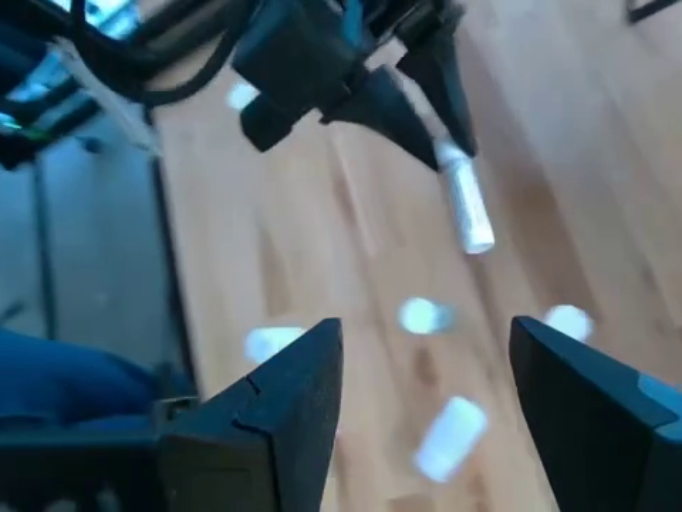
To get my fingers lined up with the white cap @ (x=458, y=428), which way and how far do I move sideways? Right: 4.4 centimeters
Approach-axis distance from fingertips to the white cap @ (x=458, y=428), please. 20.4 centimeters
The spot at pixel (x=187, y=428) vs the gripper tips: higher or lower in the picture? Lower
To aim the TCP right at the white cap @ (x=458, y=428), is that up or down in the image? Down
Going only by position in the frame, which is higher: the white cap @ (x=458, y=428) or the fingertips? The fingertips
